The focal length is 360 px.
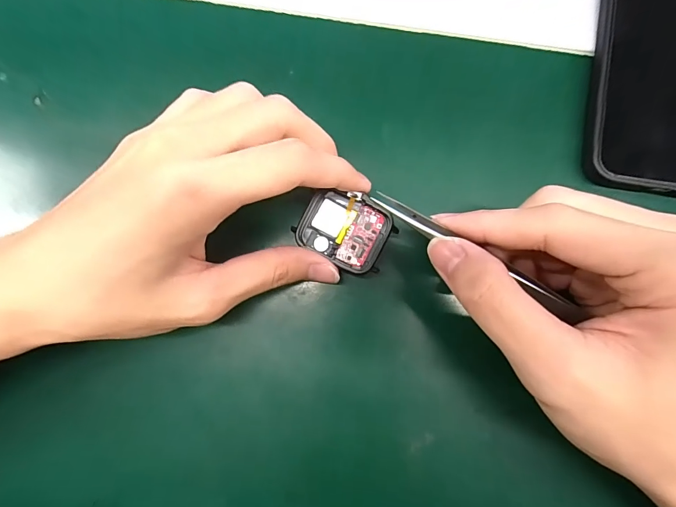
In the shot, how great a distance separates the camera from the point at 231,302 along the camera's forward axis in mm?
163

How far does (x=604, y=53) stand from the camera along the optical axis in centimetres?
20.1

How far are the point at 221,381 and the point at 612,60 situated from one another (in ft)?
0.90

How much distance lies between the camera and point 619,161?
0.20m

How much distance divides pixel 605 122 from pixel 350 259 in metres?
0.16

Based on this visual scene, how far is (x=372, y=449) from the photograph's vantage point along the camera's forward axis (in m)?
0.19

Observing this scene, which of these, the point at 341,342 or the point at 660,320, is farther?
the point at 341,342

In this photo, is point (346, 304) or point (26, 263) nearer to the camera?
point (26, 263)

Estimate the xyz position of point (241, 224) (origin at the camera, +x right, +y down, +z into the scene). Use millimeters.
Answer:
(-51, -16, 192)

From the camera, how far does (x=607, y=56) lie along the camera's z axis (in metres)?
0.20

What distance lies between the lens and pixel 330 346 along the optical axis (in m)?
0.20

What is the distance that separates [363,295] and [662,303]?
124 millimetres

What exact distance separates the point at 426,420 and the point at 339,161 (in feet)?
0.46

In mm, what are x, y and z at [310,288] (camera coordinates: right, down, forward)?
(-15, 19, 198)

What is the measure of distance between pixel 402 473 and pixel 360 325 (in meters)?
0.08

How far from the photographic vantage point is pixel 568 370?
0.12 meters

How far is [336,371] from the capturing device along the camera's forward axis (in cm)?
19.6

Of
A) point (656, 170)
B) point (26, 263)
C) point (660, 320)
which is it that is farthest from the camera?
point (656, 170)

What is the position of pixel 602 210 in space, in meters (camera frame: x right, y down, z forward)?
(0.101, -0.016, 0.139)

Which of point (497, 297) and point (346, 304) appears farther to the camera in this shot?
point (346, 304)

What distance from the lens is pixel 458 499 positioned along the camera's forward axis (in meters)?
0.19

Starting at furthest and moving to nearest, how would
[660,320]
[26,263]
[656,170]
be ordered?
[656,170] → [26,263] → [660,320]
